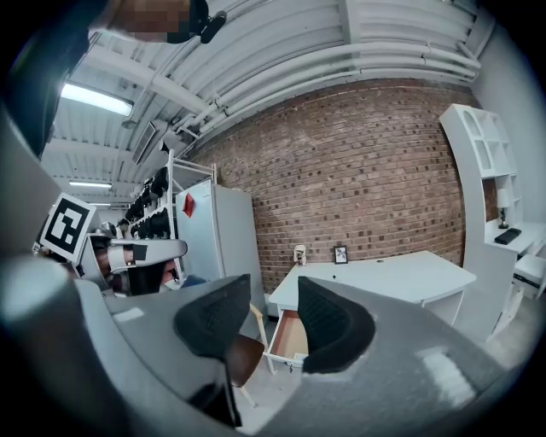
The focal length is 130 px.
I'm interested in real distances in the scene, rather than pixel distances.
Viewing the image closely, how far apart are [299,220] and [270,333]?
1.26m

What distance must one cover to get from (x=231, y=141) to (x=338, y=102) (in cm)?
127.9

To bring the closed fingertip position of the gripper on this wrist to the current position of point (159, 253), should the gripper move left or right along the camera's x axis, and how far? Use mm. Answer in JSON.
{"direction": "left", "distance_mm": 139}

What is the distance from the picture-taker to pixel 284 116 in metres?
1.18

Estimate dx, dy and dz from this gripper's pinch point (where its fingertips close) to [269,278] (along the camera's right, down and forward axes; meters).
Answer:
(-0.035, 0.631, 1.181)

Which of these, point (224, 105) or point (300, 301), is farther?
point (224, 105)

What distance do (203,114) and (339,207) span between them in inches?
67.08

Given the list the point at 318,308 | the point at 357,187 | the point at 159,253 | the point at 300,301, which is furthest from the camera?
the point at 357,187

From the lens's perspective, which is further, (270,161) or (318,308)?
(270,161)

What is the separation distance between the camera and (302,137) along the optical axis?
1.11 metres

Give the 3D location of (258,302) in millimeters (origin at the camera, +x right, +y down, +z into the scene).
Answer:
(-148, 870, 1123)

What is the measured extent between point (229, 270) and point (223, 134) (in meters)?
1.68

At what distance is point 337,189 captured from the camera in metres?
1.01

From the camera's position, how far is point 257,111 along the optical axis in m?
1.31

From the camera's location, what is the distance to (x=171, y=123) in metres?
1.37

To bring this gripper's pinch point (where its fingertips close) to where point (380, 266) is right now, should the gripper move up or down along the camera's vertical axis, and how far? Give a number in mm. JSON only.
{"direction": "down", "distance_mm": 318}

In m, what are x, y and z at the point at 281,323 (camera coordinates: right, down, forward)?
(0.053, 0.645, 0.632)

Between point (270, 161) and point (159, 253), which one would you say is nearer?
point (159, 253)

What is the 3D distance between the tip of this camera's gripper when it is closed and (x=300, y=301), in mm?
40

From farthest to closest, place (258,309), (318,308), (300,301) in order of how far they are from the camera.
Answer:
(258,309) > (300,301) > (318,308)

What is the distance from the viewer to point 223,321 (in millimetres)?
71

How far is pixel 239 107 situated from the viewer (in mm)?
1133

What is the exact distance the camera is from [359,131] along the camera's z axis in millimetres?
896

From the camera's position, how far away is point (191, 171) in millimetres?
1239

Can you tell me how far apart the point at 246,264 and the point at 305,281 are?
41.71 inches

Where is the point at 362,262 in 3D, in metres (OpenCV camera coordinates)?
(0.707, 0.383, 0.873)

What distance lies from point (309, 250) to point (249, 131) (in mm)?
1457
